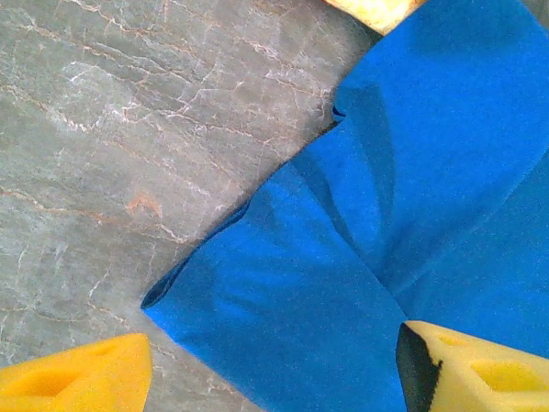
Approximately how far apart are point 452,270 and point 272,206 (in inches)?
7.20

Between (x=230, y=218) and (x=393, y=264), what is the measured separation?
131mm

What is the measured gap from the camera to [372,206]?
10.68 inches

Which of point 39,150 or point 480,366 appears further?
point 39,150

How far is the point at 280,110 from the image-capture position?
0.243m

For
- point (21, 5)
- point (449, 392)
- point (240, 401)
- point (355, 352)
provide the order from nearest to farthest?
1. point (449, 392)
2. point (21, 5)
3. point (240, 401)
4. point (355, 352)

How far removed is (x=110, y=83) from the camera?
0.649ft

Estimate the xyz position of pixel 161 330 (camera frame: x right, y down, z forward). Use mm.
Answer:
(-68, 75, 215)

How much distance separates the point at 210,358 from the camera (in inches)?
8.77

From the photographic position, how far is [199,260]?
8.43 inches

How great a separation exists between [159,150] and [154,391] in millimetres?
144

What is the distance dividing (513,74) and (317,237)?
0.578 feet

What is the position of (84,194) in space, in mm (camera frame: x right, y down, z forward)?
(-104, -7, 195)

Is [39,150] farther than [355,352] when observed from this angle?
No

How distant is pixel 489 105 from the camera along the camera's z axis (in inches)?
10.44

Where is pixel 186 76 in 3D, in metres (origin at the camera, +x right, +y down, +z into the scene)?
(-0.053, -0.078, 0.215)

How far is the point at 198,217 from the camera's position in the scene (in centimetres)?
22.2

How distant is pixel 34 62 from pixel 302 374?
246 mm

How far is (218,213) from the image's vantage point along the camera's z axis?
22.7cm

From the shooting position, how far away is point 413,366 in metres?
0.080

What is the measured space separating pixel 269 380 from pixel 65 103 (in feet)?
0.677

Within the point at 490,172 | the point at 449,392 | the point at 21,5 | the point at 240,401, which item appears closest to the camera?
the point at 449,392

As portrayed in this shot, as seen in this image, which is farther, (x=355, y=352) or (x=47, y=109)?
(x=355, y=352)
